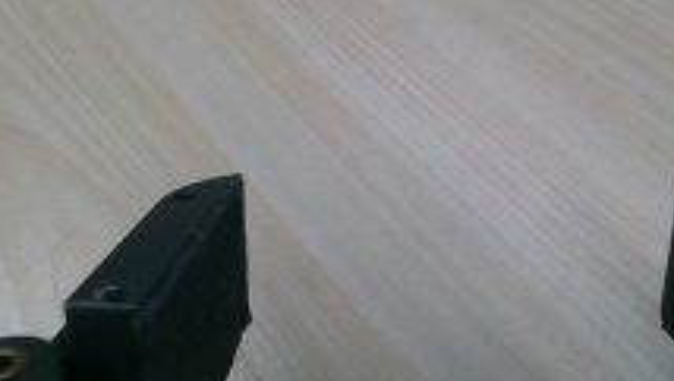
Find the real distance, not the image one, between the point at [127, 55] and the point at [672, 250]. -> ~13.4 cm
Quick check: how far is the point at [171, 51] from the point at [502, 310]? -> ~10.3 cm
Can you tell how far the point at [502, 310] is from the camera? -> ~12.8 cm
